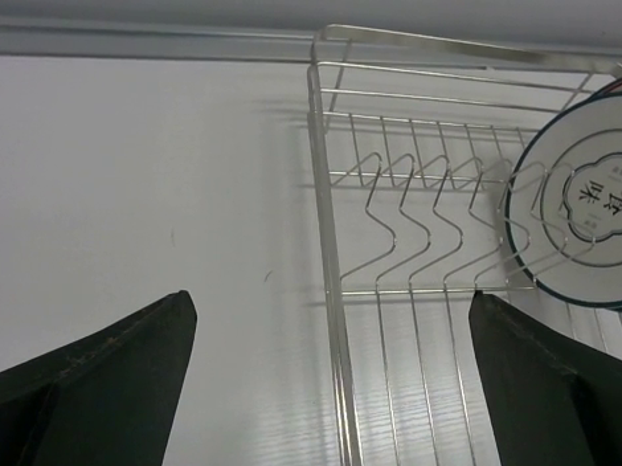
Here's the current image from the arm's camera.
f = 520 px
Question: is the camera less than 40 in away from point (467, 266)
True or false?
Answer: True.

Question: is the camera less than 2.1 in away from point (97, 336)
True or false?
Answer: False.

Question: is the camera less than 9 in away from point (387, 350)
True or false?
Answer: False.

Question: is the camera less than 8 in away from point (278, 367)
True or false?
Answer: False.

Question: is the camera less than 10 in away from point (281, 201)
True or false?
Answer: False.

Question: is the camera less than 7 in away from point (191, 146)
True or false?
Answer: False.

